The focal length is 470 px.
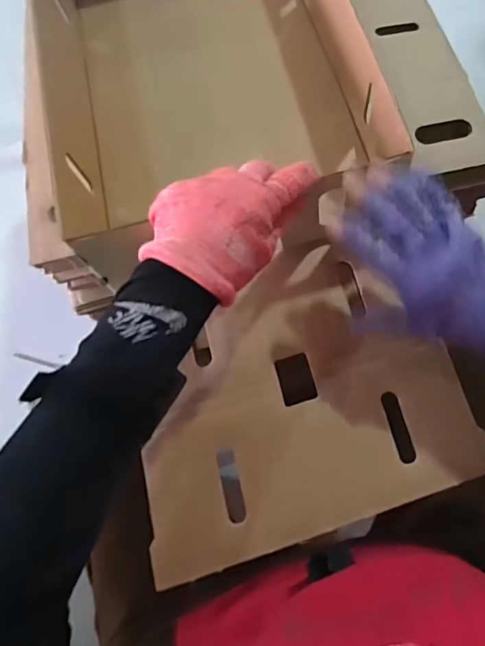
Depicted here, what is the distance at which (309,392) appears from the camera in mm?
425

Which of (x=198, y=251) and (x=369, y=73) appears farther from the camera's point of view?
(x=369, y=73)

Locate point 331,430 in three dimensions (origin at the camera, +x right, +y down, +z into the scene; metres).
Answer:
(0.077, 0.087, 0.418)

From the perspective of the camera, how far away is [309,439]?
41.7 centimetres

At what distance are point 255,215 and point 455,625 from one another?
0.254 m

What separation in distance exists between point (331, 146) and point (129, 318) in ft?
0.946

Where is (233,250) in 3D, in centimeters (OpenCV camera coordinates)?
(-0.5, -5.0, 31.5)

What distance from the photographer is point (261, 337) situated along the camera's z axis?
17.12 inches

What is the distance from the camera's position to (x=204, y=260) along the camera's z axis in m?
0.314

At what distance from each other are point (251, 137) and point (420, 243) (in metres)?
0.260

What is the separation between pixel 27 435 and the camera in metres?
0.322

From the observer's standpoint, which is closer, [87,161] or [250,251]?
[250,251]

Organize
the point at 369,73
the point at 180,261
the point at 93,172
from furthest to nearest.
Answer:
the point at 93,172, the point at 369,73, the point at 180,261

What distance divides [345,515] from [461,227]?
0.799 feet

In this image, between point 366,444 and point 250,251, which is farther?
point 366,444

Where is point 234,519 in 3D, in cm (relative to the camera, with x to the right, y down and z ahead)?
(-0.2, 15.0, 41.6)

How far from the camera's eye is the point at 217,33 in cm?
53.4

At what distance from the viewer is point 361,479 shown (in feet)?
1.337

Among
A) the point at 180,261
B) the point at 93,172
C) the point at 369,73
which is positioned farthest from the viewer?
the point at 93,172

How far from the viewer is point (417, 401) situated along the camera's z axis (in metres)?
0.415

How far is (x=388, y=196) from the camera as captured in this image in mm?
319

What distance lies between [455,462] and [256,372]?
18.3cm

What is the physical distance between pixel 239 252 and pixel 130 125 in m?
0.294
